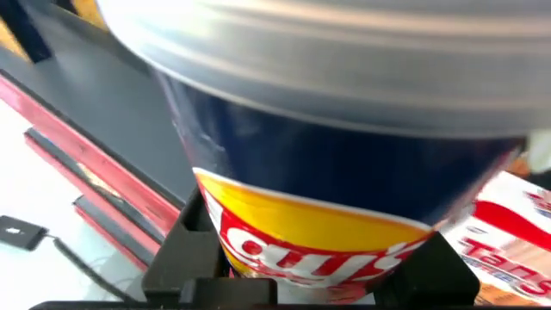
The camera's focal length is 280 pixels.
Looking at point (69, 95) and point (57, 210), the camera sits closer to point (69, 95).
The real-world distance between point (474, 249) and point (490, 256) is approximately 0.9cm.
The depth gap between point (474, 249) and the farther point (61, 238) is 99.6cm.
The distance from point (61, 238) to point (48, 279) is 16.3cm.
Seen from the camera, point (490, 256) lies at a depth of 18.3cm.
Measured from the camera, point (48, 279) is 109.8cm away.
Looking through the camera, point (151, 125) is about 38.5cm away.
